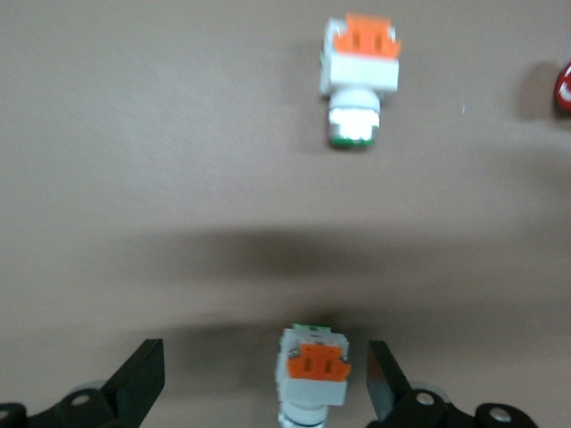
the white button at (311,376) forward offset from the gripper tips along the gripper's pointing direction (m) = 0.023
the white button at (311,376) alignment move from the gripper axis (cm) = 2.3 to the right, 2.7 down
